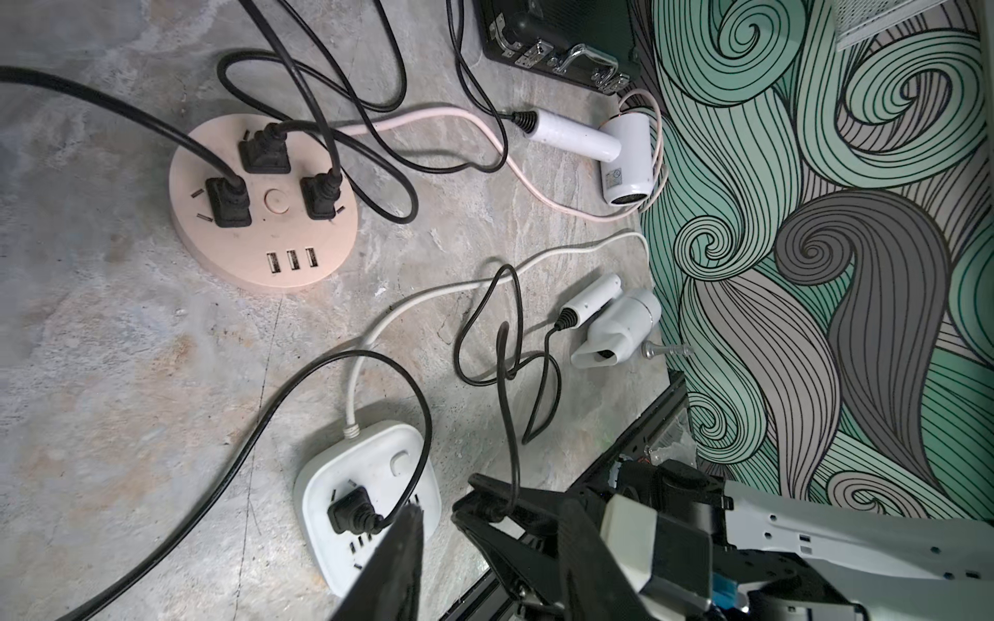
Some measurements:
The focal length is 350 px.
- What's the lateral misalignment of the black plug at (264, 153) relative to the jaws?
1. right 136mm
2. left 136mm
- 2
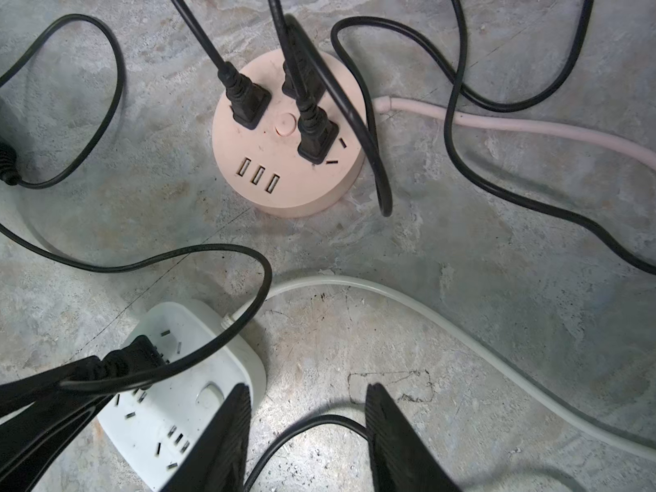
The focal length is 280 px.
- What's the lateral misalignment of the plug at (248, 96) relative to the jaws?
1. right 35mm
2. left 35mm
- 2
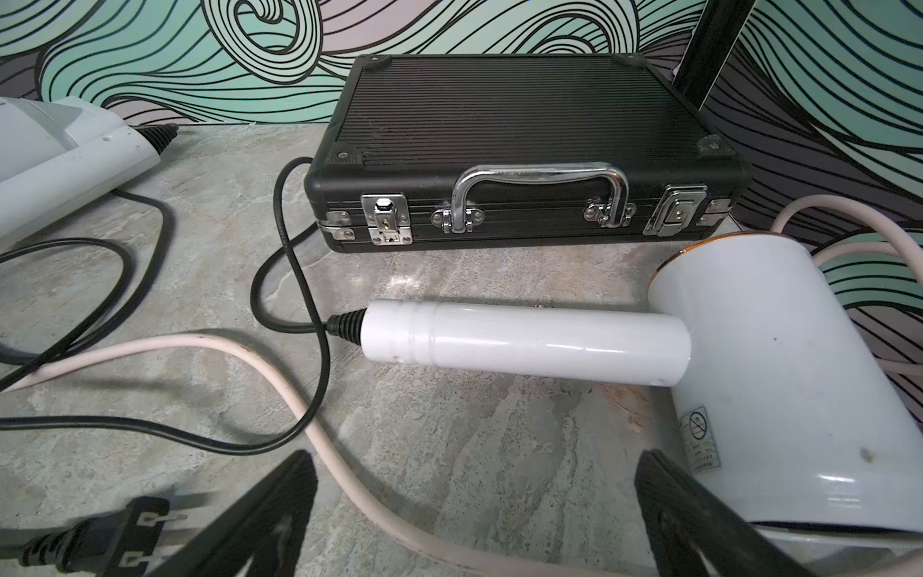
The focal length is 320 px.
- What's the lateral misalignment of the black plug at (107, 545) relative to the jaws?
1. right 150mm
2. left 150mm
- 2
